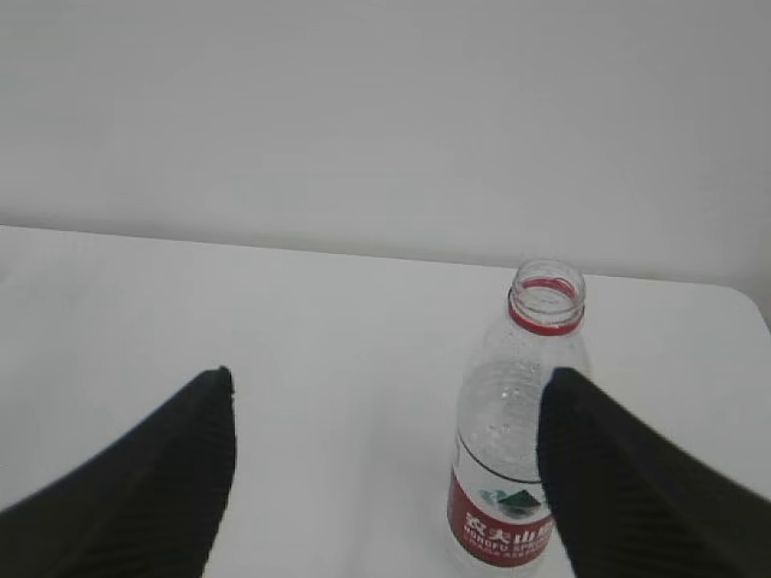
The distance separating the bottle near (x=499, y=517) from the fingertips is 223 mm.
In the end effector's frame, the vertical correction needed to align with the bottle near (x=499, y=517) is 173 mm down.
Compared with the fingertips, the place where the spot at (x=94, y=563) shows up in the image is lower.
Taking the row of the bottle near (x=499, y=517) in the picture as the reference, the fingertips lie above it.
